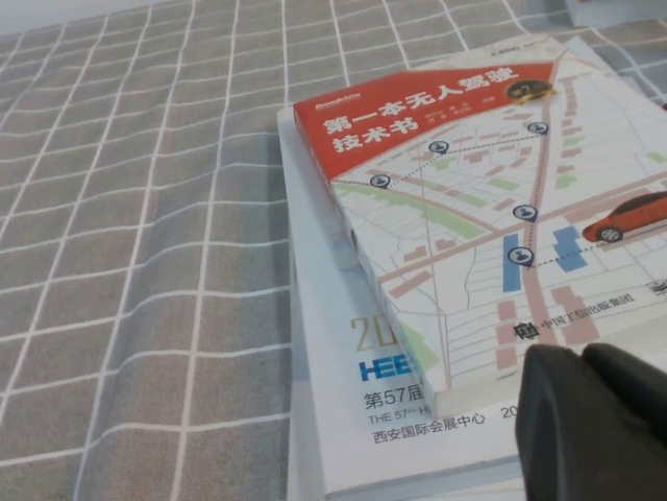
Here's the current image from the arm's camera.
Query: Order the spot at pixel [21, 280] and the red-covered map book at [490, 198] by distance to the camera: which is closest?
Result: The red-covered map book at [490, 198]
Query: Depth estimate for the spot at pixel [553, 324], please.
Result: About 24.1cm
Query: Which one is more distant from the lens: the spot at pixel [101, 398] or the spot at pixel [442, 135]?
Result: The spot at pixel [442, 135]
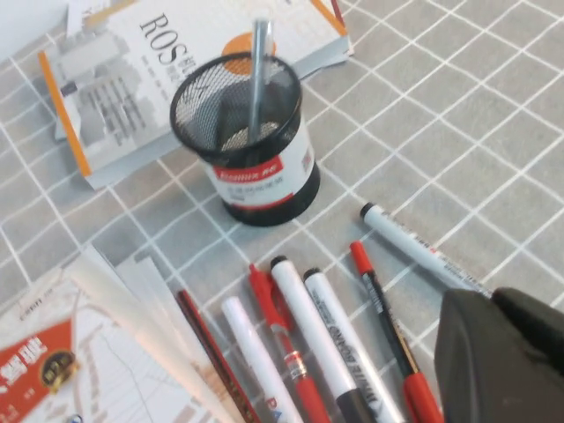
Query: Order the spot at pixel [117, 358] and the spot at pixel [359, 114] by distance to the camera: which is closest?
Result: The spot at pixel [117, 358]
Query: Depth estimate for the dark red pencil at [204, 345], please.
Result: About 37.1cm
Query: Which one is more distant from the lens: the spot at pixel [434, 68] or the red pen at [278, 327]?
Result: The spot at pixel [434, 68]
